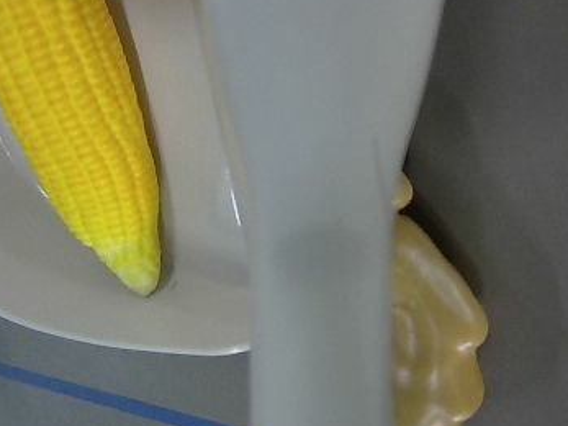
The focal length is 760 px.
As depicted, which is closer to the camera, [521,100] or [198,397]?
[521,100]

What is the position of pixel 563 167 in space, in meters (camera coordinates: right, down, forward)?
(0.082, -0.013, 0.226)

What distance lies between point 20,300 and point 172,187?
0.074 m

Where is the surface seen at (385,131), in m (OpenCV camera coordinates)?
(0.018, -0.014, 0.134)

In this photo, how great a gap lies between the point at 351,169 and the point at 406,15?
0.098ft

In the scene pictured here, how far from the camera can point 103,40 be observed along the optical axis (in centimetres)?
23.8

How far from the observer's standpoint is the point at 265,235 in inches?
5.18

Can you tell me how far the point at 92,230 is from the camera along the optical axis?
275 millimetres

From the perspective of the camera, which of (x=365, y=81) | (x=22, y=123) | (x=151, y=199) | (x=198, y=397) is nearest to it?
(x=365, y=81)

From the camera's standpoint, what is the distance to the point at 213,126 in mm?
275

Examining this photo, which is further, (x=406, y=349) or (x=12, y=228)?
(x=12, y=228)

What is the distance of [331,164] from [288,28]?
2.4cm

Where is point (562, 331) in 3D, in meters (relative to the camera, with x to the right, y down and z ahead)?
(0.090, 0.038, 0.253)

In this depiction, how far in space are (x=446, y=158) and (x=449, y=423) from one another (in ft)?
0.294

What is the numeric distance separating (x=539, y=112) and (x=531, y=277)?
58mm

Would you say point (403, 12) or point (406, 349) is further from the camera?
point (406, 349)

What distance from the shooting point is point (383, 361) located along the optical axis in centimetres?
13.3

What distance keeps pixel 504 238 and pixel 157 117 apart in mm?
130

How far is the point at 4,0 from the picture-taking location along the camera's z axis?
21.8 centimetres

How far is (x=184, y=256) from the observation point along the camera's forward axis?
11.95 inches

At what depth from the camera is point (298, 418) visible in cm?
12.7

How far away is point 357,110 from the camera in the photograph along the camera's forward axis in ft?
0.427

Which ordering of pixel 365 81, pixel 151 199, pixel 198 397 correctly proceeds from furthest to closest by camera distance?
pixel 198 397 → pixel 151 199 → pixel 365 81
